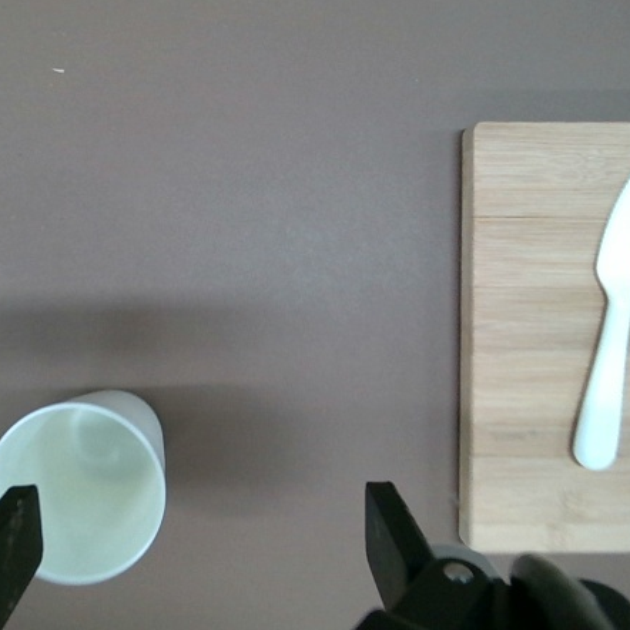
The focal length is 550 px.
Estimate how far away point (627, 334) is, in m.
0.296
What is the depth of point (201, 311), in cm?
31.0
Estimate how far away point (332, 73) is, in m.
0.310
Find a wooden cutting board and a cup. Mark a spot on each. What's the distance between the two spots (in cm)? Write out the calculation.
Wooden cutting board: at (543, 184), depth ≈ 29.7 cm
Cup: at (90, 452), depth ≈ 30.8 cm
Difference in the image plane ≈ 29.0 cm
Depth difference = 30.8 − 29.7 = 1.1 cm
Total distance = √(difference in the image plane² + depth difference²) = √(29.0² + 1.1²) = 29.0 cm
